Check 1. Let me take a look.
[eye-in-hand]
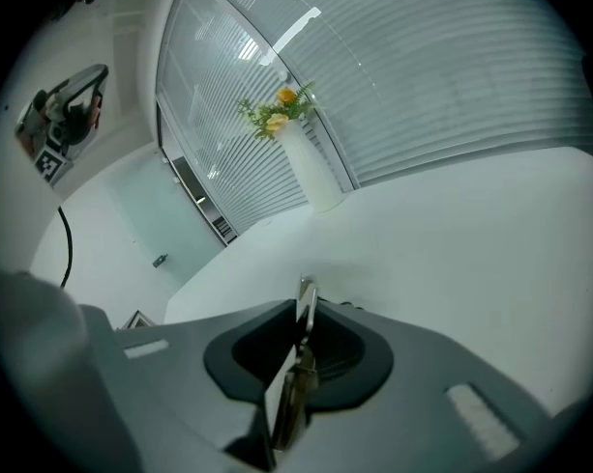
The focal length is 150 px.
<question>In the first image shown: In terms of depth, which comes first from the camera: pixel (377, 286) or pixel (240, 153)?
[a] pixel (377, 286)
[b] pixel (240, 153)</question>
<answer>a</answer>
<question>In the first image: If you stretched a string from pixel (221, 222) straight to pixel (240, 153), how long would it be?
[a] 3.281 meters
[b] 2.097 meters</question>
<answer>b</answer>
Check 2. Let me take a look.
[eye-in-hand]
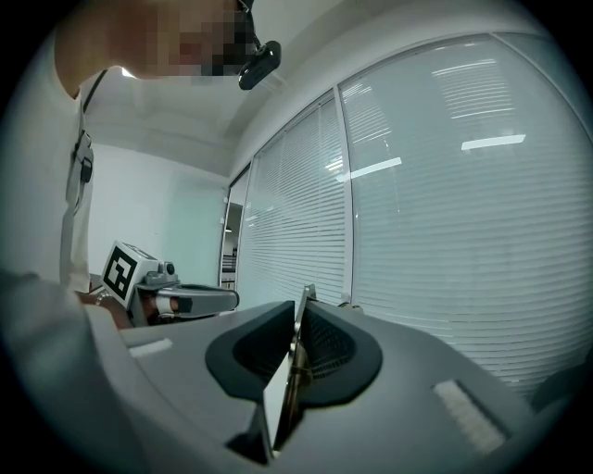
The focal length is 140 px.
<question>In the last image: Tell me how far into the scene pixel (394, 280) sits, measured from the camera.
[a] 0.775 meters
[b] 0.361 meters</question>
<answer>b</answer>
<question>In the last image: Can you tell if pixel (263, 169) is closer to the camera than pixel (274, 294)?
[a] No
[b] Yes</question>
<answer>a</answer>
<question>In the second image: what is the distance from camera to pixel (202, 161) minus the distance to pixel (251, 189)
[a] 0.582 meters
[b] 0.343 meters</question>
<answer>a</answer>
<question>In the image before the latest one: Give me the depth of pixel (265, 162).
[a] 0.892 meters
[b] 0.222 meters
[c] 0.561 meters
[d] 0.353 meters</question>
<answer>c</answer>
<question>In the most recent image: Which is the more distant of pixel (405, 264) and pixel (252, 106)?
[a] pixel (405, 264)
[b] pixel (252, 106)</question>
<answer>b</answer>
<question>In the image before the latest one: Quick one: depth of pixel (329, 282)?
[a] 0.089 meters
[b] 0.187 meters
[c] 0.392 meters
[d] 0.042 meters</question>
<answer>b</answer>
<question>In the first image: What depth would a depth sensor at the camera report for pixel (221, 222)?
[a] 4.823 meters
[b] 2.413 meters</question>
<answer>b</answer>
